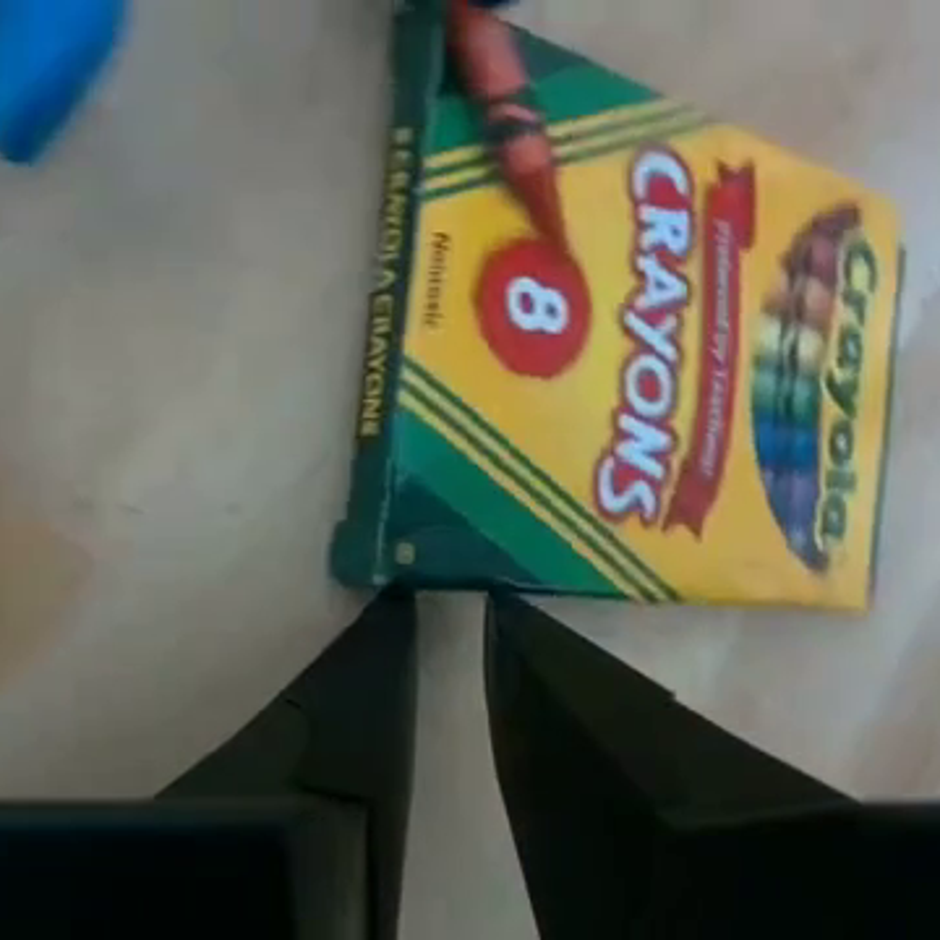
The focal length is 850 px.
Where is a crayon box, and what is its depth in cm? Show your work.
Position in the image: (627, 340)
Endpoints: (598, 595), (658, 95)
Span in the image = sqrt((658 - 598)**2 + (595 - 95)**2) = 504 px
True span ~ 6.7 cm
Distance from the camera = focal length * true span / span in the image = 850 * 6.7 / 504 = 11.3 cm
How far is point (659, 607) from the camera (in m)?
0.121
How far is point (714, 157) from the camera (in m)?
0.116
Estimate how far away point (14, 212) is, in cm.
8.1
